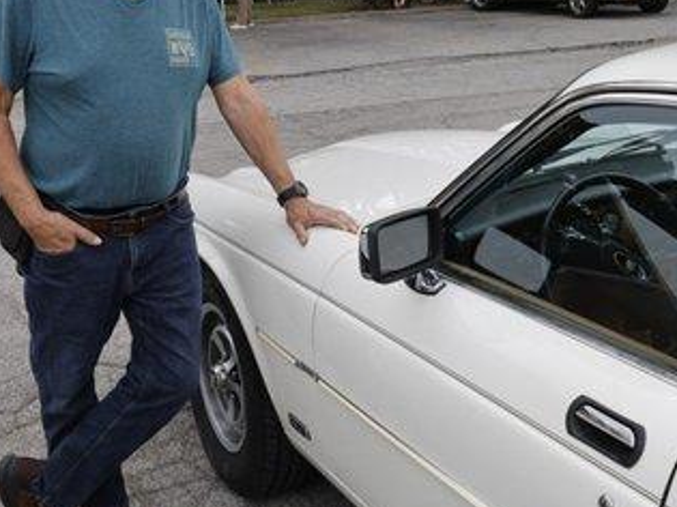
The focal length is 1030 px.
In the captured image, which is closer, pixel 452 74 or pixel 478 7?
pixel 452 74

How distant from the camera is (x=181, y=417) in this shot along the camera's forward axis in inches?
156

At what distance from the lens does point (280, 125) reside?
9.51 metres

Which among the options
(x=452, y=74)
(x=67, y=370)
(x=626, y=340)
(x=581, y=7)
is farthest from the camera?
(x=581, y=7)

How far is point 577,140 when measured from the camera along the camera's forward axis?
7.41 ft

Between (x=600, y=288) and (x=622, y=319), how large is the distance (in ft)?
0.37

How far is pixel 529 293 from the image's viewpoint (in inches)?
87.2

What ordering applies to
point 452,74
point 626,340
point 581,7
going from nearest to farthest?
point 626,340 → point 452,74 → point 581,7

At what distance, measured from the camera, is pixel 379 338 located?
2444mm

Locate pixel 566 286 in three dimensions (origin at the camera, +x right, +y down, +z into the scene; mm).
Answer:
(482, 71, 2164)

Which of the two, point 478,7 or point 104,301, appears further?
point 478,7

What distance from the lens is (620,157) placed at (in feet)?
7.35

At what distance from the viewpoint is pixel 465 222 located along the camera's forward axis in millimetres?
2443

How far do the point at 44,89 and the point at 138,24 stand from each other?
0.91 ft

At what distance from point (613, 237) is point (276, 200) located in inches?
49.7

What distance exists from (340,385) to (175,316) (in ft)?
1.74

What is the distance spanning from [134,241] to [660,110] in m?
1.39

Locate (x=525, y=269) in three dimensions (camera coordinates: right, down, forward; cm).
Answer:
(42, 4, 228)

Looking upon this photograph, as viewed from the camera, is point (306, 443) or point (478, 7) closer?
point (306, 443)

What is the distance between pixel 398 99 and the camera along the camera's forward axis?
1057cm

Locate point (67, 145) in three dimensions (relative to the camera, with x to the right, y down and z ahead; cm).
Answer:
(-66, -27, 256)

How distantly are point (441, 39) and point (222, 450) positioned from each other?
13.0m

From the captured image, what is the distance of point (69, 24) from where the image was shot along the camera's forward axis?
250cm
